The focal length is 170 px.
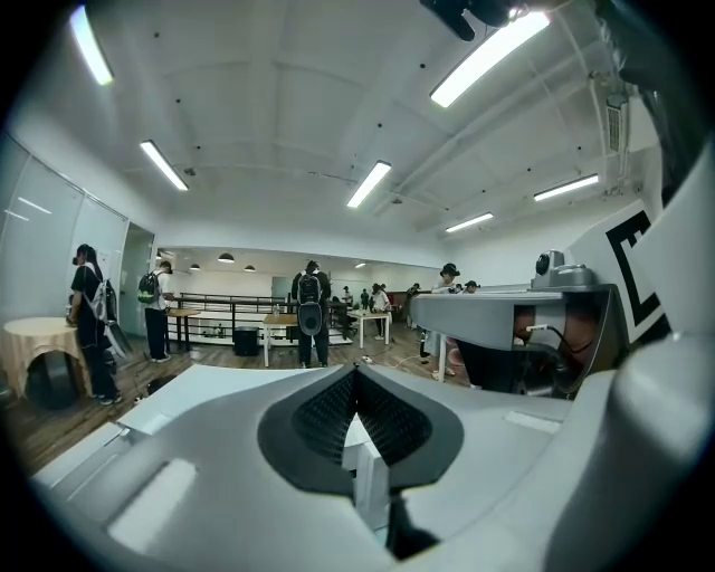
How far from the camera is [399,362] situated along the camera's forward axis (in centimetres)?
278.4

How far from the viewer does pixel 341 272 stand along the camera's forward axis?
5.468m

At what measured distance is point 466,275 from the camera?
4727 millimetres

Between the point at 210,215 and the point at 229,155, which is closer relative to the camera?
the point at 229,155

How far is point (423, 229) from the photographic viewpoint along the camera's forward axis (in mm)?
4849

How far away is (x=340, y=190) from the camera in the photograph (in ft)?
11.759

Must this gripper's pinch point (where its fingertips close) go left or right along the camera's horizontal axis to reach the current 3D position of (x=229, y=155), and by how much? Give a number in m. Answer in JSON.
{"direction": "left", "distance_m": 2.371}

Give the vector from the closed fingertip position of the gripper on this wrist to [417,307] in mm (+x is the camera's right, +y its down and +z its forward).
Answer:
(35, -35, 6)

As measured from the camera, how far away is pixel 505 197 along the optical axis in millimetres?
2792

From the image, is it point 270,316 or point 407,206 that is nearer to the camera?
point 270,316

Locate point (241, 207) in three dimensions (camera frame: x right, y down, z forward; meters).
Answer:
(-2.606, -1.699, 3.207)

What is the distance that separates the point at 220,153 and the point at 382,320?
516.3 centimetres

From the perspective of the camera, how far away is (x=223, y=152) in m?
2.126

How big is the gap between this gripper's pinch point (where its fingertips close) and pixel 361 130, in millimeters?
3058

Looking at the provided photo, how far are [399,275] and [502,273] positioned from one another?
310.6cm

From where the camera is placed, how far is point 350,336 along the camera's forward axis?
4.556 m

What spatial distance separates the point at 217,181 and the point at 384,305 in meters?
4.998

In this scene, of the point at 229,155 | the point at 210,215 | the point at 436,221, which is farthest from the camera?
the point at 436,221

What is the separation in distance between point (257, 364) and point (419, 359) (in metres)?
2.878

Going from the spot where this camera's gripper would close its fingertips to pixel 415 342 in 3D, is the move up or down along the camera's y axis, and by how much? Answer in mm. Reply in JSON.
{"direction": "down", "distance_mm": 1484}

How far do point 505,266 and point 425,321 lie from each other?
526.8 centimetres

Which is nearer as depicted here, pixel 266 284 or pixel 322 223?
pixel 322 223

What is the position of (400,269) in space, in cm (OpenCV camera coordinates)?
(148.0, -41.7, 560.3)

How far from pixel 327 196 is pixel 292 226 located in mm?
1131

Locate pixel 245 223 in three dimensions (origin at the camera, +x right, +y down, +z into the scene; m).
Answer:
(-2.487, -1.296, 3.253)

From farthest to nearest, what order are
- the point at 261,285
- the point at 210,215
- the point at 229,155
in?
the point at 261,285, the point at 210,215, the point at 229,155

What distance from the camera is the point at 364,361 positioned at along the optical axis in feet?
9.292
